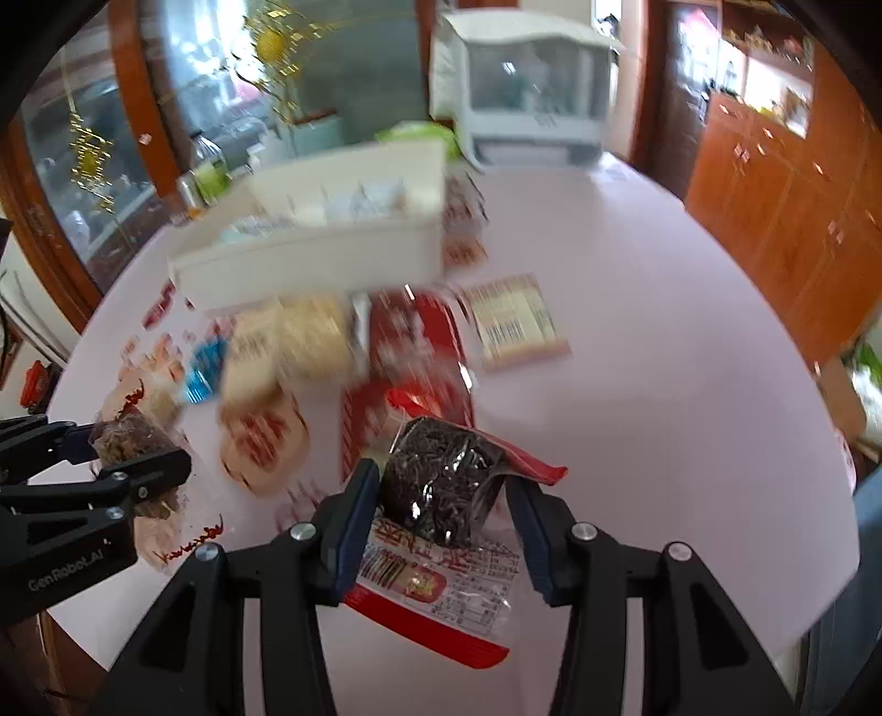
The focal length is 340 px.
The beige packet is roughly 62 millimeters across.
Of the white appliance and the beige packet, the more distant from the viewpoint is the white appliance.
